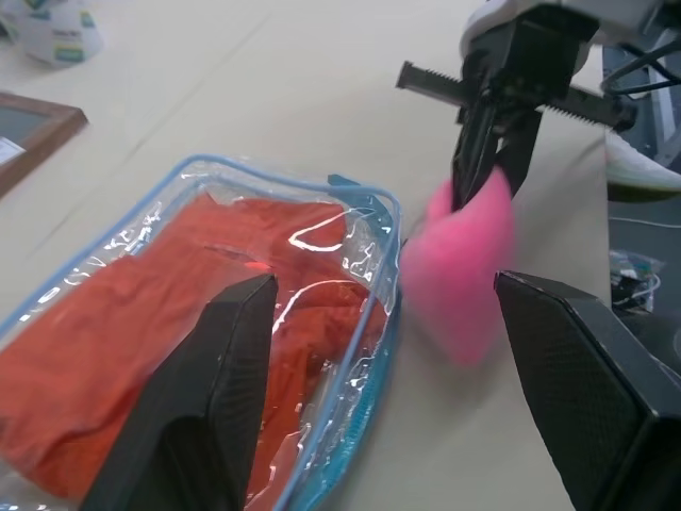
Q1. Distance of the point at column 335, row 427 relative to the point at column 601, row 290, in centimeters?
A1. About 20 centimeters, straight-line.

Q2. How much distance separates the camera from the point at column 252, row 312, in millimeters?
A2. Depth: 81 millimeters.

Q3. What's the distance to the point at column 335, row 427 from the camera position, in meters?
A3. Depth: 0.21 meters.

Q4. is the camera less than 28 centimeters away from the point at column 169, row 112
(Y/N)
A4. N

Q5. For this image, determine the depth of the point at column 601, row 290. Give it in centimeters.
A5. 27 centimeters, roughly.

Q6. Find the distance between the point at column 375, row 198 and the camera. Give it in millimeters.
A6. Close to 312 millimeters.

